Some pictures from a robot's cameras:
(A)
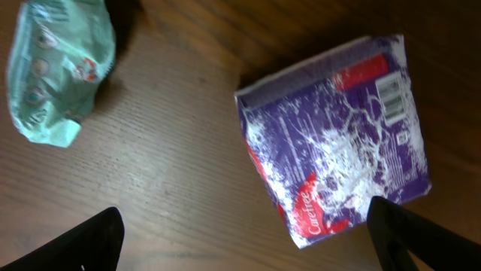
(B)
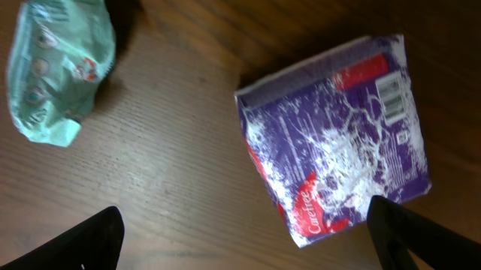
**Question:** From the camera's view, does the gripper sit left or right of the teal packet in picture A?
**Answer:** Right.

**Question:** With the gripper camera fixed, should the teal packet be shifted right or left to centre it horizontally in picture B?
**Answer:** Right.

